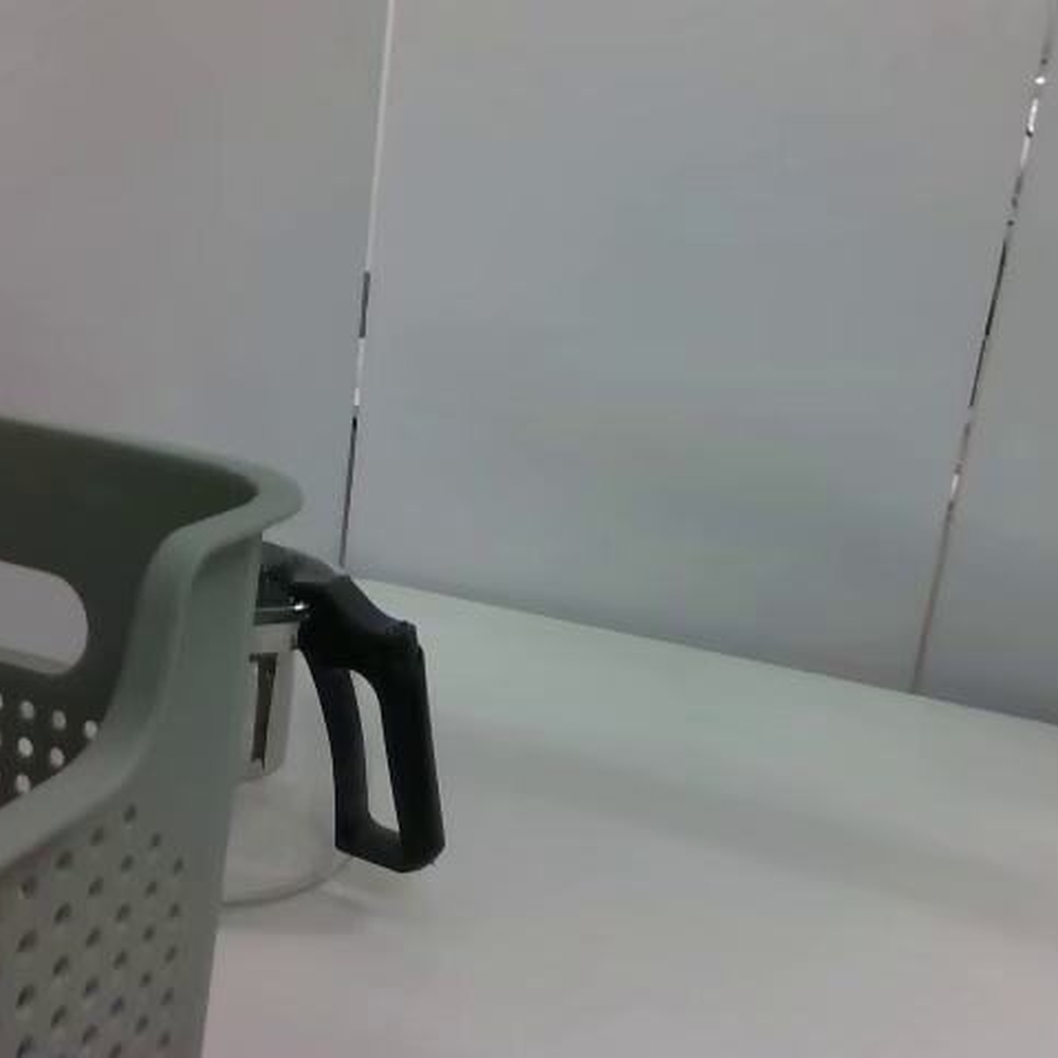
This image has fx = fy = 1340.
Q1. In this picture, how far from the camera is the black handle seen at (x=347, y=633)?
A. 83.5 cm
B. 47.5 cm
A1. B

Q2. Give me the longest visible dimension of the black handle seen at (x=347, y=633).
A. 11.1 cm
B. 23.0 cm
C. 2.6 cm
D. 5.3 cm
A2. A

